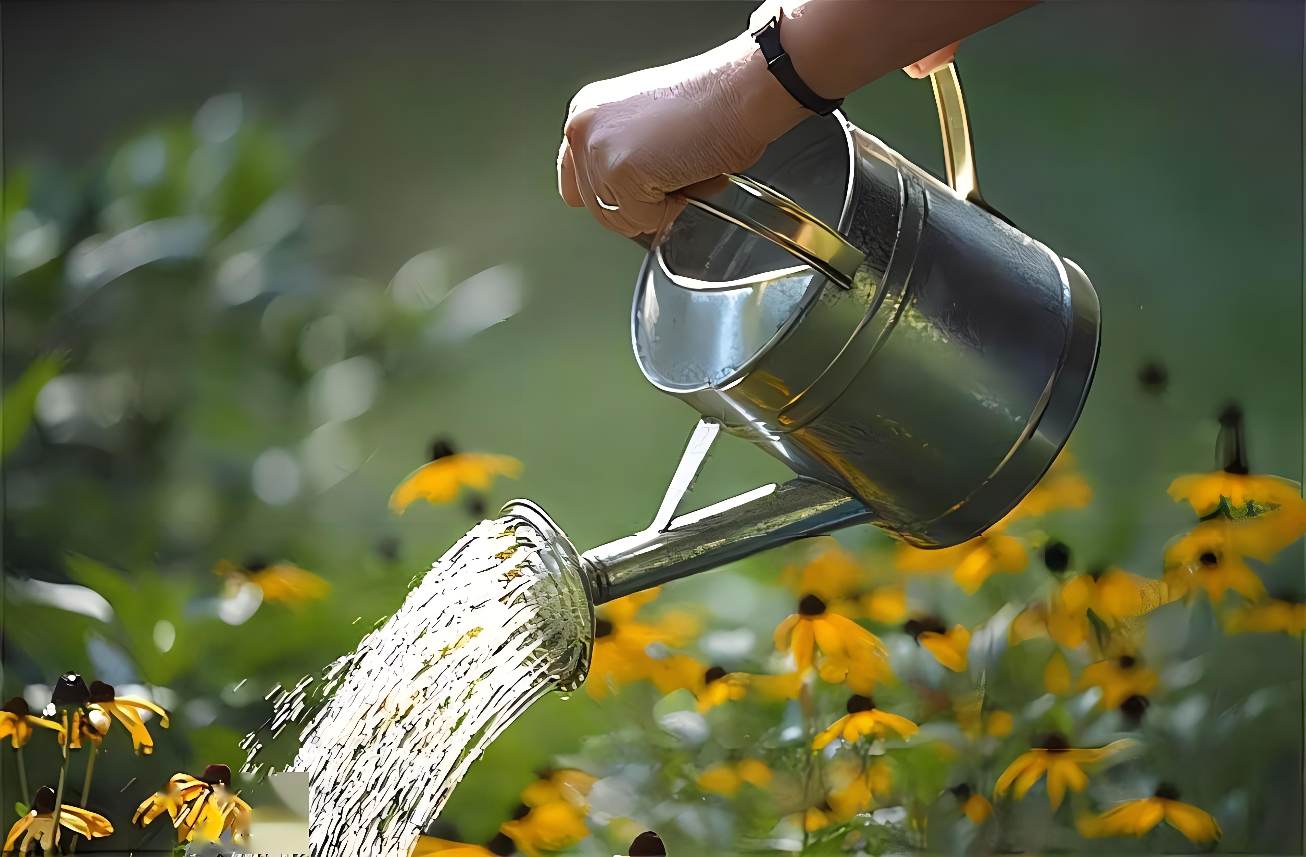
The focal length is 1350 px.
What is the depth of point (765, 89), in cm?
61.8
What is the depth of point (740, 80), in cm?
61.9
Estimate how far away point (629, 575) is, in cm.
73.4
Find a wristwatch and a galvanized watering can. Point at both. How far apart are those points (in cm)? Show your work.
Wristwatch: at (789, 72), depth ≈ 61.4 cm
Galvanized watering can: at (856, 352), depth ≈ 67.3 cm
Gap in the image plane ≈ 13.0 cm
Depth gap = 67.3 - 61.4 = 5.9 cm
Total distance = √(gap in the image plane² + depth gap²) = √(13.0² + 5.9²) = 14.3 cm
